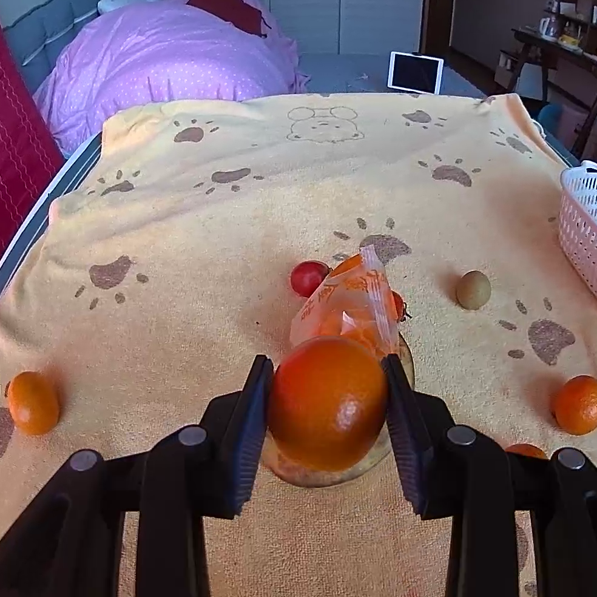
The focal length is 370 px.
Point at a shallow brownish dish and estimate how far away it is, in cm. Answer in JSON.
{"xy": [324, 478], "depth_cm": 17.0}
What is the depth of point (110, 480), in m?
0.06
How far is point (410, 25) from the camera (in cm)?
314.1
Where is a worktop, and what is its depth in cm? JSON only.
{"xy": [218, 202], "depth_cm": 34.3}
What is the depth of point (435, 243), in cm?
32.3
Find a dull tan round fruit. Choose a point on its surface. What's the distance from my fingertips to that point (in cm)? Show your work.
Where the fingertips would meet: pixel (326, 366), depth ≈ 13.1 cm
Dull tan round fruit: pixel (472, 289), depth ≈ 26.4 cm
Ahead = object depth − fingertip depth = 26.4 − 13.1 = 13.3 cm
Right of the fingertips ≈ 10.9 cm
Down from the fingertips ≈ -2.0 cm
Total distance = √(ahead² + right² + down²) = √(13.3² + 10.9² + (-2.0)²) = 17.3 cm
